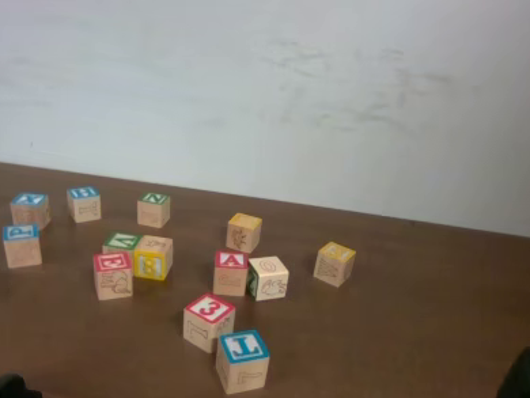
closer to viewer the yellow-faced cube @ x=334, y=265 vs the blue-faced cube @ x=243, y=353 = blue-faced cube
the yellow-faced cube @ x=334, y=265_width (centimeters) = 3.7
